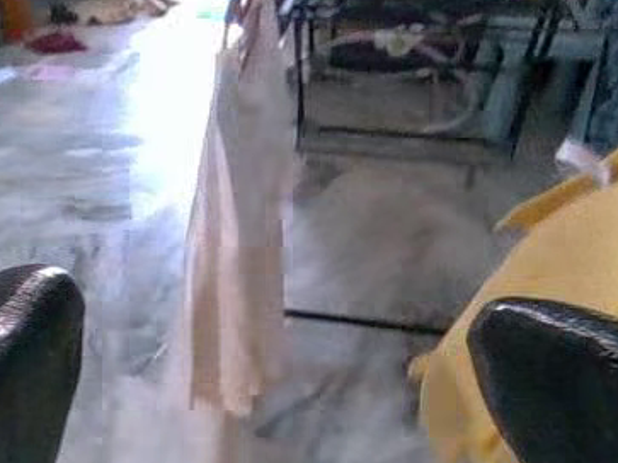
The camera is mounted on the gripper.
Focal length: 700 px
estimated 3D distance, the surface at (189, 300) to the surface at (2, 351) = 68.5 cm
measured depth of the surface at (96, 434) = 104.9 cm
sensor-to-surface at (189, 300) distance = 74.6 cm
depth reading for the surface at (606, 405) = 7.6 cm
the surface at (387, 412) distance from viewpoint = 113.8 cm
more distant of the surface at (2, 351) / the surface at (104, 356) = the surface at (104, 356)
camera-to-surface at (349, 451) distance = 106.5 cm
